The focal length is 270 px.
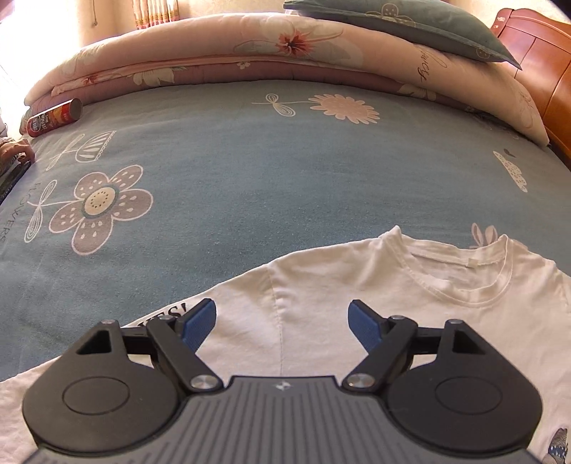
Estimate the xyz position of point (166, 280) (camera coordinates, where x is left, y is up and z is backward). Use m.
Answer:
(0.109, -0.037, -0.233)

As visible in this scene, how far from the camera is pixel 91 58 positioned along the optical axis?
0.492 meters

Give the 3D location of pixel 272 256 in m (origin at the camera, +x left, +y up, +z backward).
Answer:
(0.009, -0.015, -0.253)

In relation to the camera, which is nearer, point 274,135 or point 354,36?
point 274,135

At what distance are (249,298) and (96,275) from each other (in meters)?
0.172

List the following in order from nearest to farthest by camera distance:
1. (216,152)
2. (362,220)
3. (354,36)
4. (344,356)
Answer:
(344,356), (362,220), (216,152), (354,36)

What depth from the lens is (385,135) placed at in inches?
16.70

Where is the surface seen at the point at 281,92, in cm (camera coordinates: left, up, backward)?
(0.3, 33.0, -53.1)

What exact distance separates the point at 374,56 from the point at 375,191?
1.412ft

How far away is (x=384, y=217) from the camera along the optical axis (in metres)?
0.292

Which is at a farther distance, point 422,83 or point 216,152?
point 422,83

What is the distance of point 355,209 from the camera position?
0.298 meters

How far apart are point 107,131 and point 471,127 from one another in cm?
86.0

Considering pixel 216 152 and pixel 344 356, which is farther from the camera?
pixel 216 152

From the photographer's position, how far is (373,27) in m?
0.517

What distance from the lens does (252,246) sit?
259 mm

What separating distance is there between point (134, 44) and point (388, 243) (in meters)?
0.781

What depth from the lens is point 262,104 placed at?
482 mm

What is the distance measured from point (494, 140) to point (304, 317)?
67.2 cm

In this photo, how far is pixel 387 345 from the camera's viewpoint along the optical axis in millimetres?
78

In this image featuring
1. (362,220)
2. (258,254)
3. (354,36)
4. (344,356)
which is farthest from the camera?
(354,36)

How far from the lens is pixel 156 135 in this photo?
1.324 feet

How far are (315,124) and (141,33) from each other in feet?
1.922
